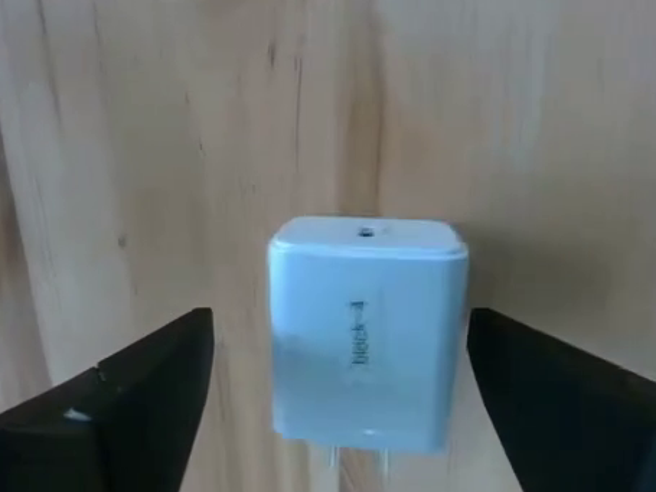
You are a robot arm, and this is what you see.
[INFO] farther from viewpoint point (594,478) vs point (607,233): point (607,233)
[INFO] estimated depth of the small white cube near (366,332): 91 millimetres
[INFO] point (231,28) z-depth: 107 millimetres
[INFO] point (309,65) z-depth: 107 millimetres
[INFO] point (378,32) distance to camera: 104 millimetres
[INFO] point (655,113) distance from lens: 102 millimetres
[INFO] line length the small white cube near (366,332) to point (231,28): 75 millimetres
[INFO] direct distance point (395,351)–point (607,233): 59 millimetres
